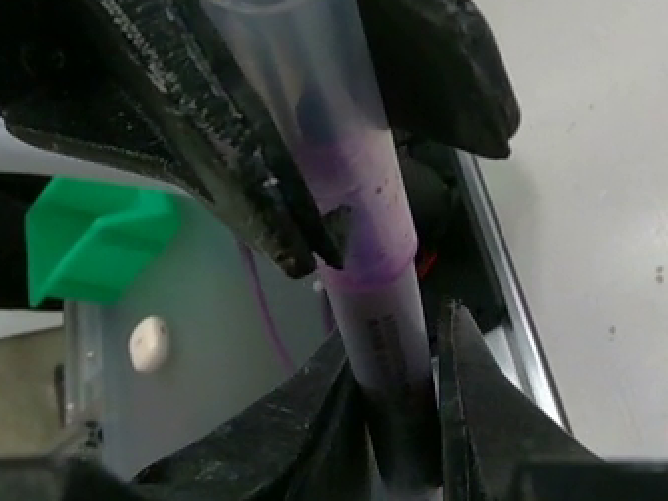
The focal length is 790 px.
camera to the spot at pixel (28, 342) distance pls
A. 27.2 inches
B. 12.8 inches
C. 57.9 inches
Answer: C
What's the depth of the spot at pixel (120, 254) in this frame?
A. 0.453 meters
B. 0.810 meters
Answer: B
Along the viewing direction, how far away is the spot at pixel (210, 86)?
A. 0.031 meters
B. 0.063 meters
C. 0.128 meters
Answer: B
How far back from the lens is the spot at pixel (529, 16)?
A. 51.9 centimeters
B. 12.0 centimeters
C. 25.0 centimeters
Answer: A
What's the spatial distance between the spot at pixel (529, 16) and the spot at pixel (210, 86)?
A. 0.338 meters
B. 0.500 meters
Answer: B
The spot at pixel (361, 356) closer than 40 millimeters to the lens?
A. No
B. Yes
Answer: A
